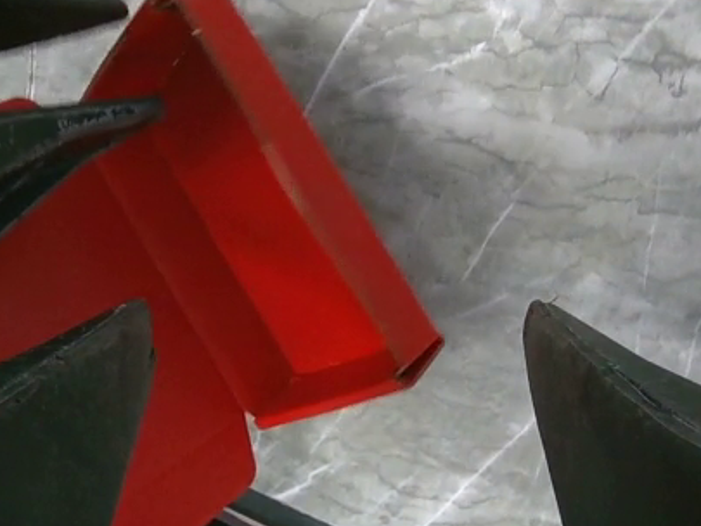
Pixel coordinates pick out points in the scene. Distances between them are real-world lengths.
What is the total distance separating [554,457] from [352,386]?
3.88 inches

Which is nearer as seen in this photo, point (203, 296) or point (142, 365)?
point (142, 365)

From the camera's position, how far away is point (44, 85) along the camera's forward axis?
0.272m

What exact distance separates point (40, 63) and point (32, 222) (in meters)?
0.089

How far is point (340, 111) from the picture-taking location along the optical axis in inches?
9.00

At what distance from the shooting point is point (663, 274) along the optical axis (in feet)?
0.672

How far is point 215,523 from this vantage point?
305mm

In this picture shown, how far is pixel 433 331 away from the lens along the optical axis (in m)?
0.201

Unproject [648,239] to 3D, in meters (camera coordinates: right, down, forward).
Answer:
(0.090, -0.007, 0.204)

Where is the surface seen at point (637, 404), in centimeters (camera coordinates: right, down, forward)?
(3.8, 1.8, 8.9)

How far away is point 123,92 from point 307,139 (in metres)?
0.076

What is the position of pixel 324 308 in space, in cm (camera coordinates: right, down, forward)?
(-0.9, 1.6, 24.5)

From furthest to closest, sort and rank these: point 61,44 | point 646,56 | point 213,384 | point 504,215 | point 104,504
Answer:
1. point 61,44
2. point 213,384
3. point 504,215
4. point 646,56
5. point 104,504

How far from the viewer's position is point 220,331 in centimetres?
25.0

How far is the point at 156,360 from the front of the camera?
22.6 cm

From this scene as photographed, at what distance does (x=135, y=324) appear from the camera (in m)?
0.140

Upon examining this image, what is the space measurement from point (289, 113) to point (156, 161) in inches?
3.20

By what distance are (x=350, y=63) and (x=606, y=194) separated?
0.092 meters

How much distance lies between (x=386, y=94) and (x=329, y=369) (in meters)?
0.100

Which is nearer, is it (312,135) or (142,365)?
(142,365)

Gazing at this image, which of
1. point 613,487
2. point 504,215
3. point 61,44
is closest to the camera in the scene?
point 613,487

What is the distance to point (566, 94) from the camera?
0.659 ft
